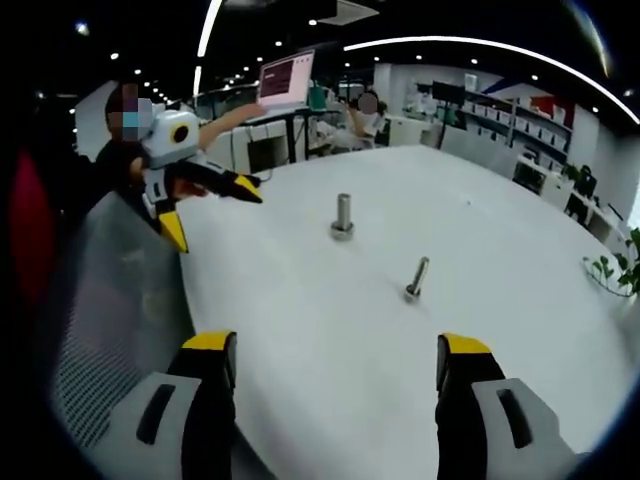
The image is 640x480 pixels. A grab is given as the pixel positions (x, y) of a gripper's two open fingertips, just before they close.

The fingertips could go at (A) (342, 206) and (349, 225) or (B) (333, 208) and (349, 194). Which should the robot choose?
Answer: A

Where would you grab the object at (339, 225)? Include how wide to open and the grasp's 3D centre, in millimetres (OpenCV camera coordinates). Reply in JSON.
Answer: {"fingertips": [[322, 215], [364, 216]], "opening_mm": 60, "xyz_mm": [23, -40, 302]}

